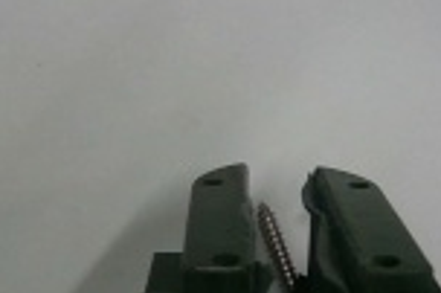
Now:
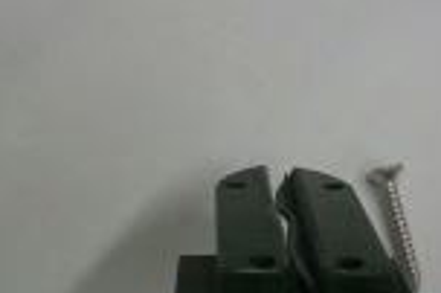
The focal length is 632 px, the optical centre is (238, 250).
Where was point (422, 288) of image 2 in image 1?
out of view
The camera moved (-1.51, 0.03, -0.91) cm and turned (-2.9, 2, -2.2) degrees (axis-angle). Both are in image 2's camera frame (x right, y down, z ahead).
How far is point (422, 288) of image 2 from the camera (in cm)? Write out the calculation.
In image 1: out of view, so can't triangulate
Depth by eye ≈ 12.5 cm
